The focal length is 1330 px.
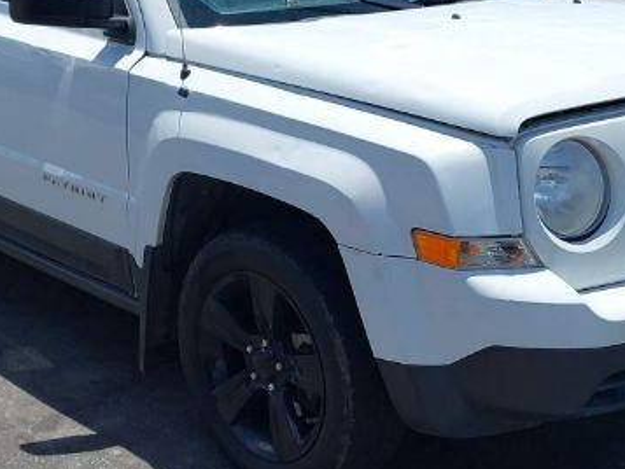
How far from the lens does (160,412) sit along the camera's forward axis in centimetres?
467

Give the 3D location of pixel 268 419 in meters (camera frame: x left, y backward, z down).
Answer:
(0.14, -4.12, 0.57)

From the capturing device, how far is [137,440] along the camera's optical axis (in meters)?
4.44

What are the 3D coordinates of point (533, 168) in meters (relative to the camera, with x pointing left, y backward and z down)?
(-0.55, -3.33, -0.16)

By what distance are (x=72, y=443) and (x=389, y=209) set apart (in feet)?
5.28

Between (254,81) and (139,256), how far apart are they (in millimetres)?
777

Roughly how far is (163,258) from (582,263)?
1.41 meters

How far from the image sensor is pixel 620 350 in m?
3.36

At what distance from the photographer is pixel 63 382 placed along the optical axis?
194 inches

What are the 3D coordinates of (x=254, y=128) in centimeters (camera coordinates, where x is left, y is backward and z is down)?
(16, -379, -30)

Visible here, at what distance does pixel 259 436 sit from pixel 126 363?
3.66ft

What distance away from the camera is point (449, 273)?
3336 millimetres

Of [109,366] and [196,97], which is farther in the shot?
[109,366]

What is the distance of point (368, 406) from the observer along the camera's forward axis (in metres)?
3.69

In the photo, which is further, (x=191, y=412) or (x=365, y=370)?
(x=191, y=412)

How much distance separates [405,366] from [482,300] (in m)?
0.30

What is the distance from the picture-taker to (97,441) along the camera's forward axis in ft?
14.6

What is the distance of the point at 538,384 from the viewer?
3353mm

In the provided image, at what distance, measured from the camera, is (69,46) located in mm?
4500

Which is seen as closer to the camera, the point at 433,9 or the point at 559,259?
the point at 559,259

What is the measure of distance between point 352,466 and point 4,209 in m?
1.90
